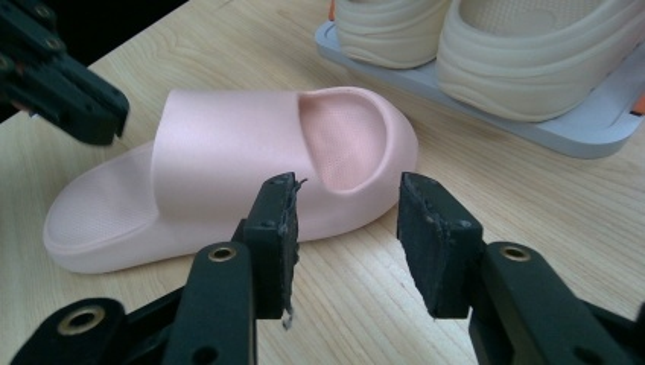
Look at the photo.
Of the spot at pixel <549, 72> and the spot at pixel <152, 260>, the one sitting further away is the spot at pixel <152, 260>.
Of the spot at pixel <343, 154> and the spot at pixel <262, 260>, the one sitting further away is the spot at pixel <343, 154>.
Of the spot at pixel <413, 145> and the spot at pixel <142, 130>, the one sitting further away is the spot at pixel <142, 130>.
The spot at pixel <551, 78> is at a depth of 16.1cm.
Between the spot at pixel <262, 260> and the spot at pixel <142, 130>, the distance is 28.8cm.
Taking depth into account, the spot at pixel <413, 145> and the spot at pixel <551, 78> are 7.3cm apart.
